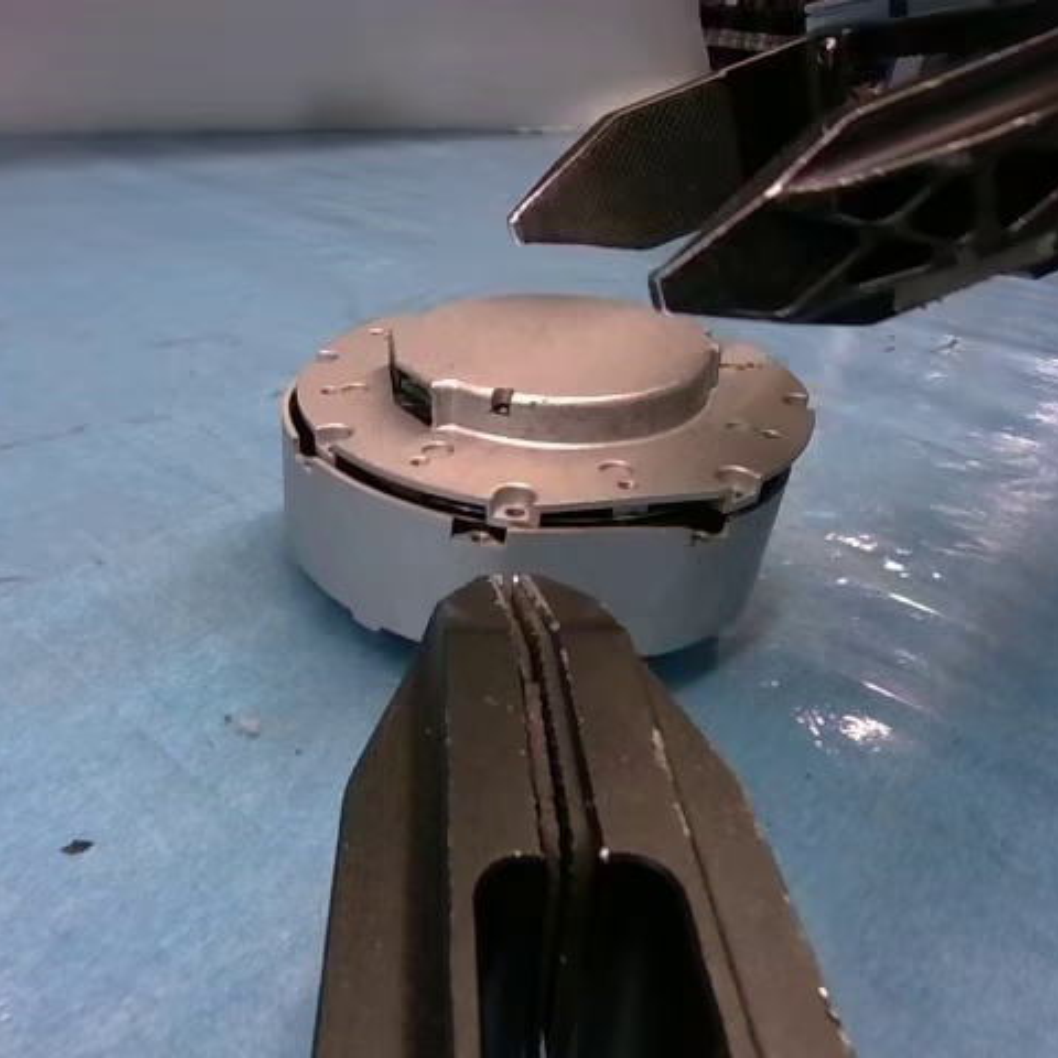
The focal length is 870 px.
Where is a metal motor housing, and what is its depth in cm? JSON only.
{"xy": [514, 532], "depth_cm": 12.4}
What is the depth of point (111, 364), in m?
0.251
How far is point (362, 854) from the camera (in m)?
0.062
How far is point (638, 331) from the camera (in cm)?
15.1
